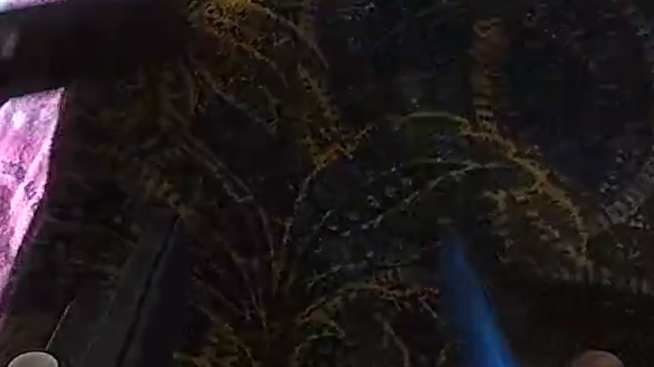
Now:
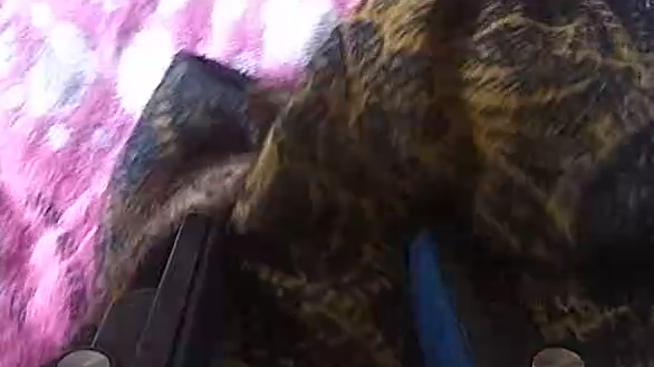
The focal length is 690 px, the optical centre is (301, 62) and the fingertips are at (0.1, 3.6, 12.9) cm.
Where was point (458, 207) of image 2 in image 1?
[235, 60]
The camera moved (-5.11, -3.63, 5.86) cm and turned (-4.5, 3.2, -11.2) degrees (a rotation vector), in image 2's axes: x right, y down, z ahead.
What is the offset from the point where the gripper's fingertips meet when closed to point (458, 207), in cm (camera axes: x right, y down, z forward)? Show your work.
Match in image 1: (235, 60)
Lens distortion: small
With the camera's turn undone = (235, 60) rotated by (4.5, -3.2, 11.2) degrees = (203, -11)
Shift in x = 203 − 458 = -255 px
Pixels from centre = 203 − 301 = -98 px
Depth = (focal length × move right − pixels from centre × move ahead) ÷ shift = (690 × (-5.11) − (-98) × 5.86) ÷ (-255) = (-3525.9 − (-574.28)) ÷ (-255) = -2951.62 ÷ (-255) = 11.6 cm
Right of the camera = (x − centre x) × depth ÷ focal length = (458 − 301) × 11.6 ÷ 690 = 2.6 cm
Down from the camera = (y − centre y) × depth ÷ focal length = (207 − 62) × 11.6 ÷ 690 = 2.4 cm
Offset = (right, down, depth) − fingertips = (2.6, 2.4, 11.6) − (0.1, 3.6, 12.9) = (2.5, -1.2, -1.3) cm
If I closed now, would that point be between the fingertips? maybe
